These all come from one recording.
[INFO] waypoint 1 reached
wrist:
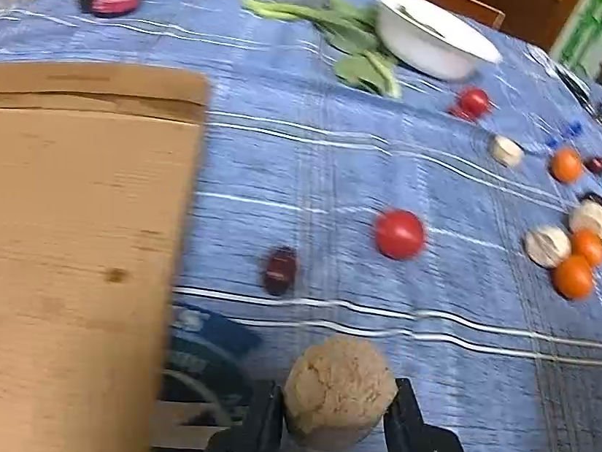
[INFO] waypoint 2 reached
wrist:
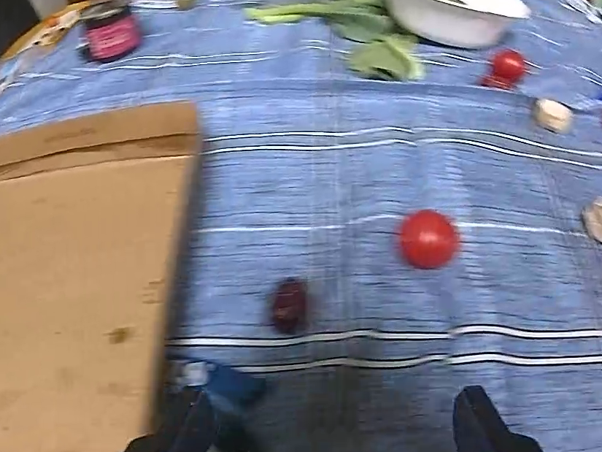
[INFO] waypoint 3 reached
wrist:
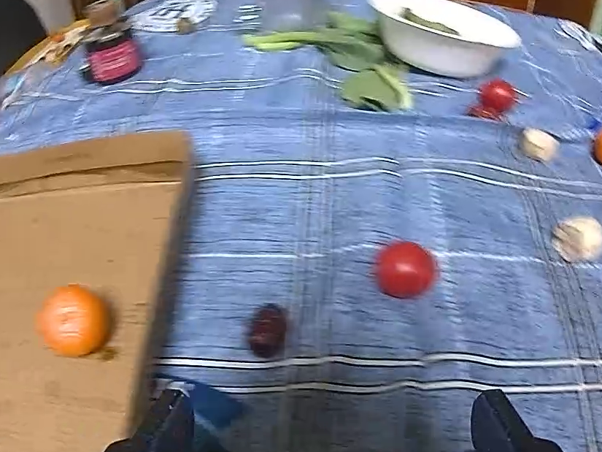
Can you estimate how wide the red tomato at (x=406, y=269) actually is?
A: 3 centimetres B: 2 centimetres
A: 3 centimetres
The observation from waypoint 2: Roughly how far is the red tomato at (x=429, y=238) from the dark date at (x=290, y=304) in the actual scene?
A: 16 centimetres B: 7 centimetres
B: 7 centimetres
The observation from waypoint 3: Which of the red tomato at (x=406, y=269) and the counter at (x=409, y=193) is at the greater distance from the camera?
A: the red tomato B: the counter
B: the counter
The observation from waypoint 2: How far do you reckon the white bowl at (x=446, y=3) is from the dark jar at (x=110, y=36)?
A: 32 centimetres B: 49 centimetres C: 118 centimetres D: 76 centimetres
A: 32 centimetres
